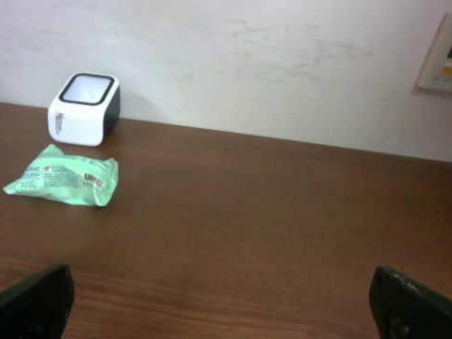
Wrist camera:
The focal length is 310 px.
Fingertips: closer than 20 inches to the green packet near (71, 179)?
yes
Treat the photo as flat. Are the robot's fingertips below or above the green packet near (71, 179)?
below
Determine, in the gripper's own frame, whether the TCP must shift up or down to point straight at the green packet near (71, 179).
down
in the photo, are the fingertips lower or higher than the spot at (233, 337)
higher
